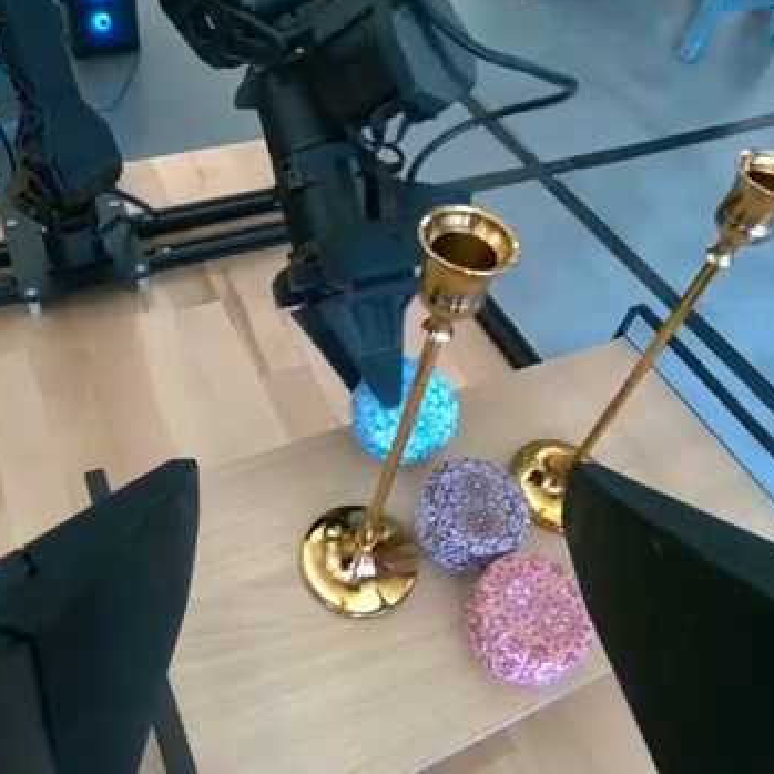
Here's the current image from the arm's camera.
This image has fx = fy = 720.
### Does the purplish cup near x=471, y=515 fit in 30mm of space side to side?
no

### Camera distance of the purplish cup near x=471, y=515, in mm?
397

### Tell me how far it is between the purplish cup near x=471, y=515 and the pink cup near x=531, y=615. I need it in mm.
61

